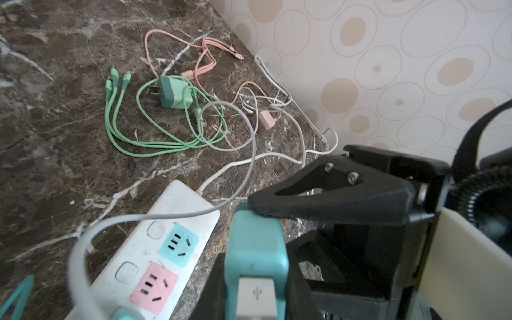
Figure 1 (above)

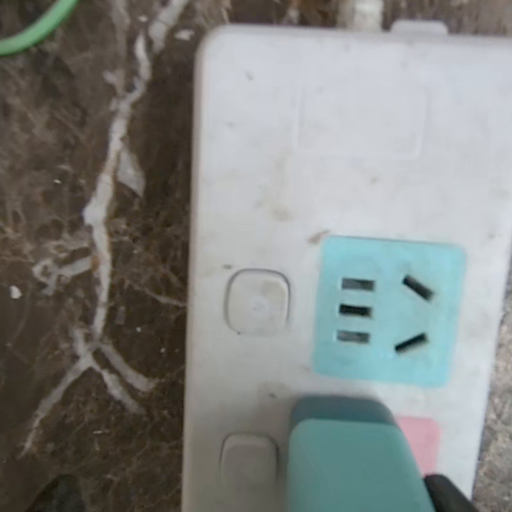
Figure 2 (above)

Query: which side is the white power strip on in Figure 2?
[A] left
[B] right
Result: B
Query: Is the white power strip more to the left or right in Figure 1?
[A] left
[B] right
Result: A
